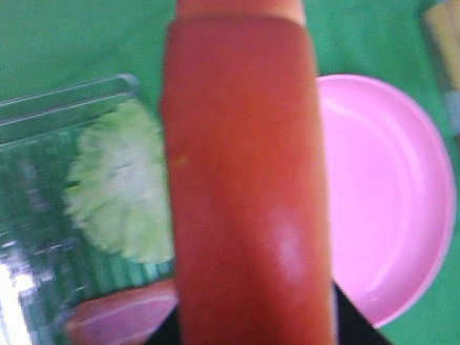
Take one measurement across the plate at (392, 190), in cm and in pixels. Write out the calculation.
Physical size ≈ 19.1 cm
Edges: (382, 81), (400, 314)
Size in pixels = √((400 - 382)² + (314 - 81)²) = 234 px
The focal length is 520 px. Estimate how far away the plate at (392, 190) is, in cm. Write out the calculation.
Distance = focal length × physical size / size in pixels = 520 × 19.1 / 234 = 42.4 cm
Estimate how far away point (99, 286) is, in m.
0.376
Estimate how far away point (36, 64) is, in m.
0.374
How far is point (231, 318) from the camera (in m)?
0.061
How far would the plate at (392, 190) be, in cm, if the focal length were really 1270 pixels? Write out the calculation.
Distance = focal length × physical size / size in pixels = 1270 × 19.1 / 234 = 103.7 cm
